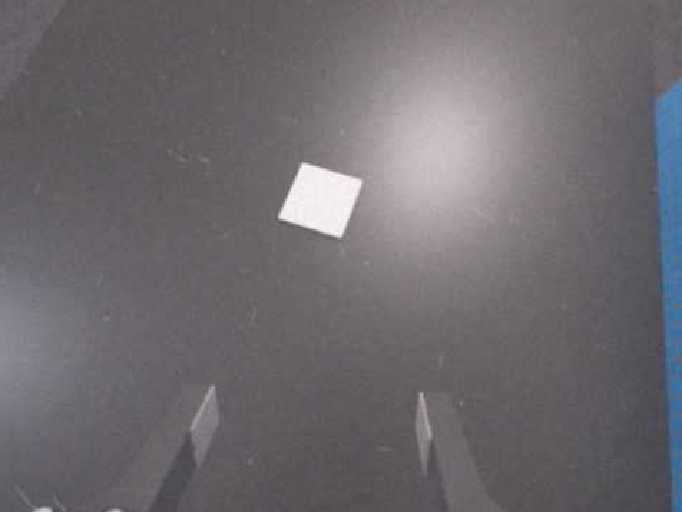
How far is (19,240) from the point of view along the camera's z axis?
0.400 meters

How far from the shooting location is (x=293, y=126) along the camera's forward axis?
0.434 meters

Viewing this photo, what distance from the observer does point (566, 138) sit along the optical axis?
416 mm

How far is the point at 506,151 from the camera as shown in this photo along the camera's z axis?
41.4cm

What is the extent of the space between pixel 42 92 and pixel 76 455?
0.402m

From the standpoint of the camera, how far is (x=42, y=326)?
37.0 cm

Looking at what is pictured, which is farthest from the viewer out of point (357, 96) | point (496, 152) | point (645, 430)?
point (357, 96)

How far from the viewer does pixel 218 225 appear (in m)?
0.397

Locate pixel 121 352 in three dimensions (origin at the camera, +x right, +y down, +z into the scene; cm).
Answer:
(-19.9, 8.7, 35.9)

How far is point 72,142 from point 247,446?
0.375 metres

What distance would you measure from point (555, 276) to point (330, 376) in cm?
23.1

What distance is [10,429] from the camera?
0.341 meters

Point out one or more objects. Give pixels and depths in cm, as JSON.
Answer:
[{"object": "tile", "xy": [321, 200], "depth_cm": 39.8}]

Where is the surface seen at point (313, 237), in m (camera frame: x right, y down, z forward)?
(-0.028, -0.018, 0.389)

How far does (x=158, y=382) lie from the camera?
349mm

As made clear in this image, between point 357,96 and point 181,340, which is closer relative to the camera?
point 181,340

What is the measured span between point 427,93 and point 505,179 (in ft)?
0.441

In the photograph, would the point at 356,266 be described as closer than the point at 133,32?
Yes
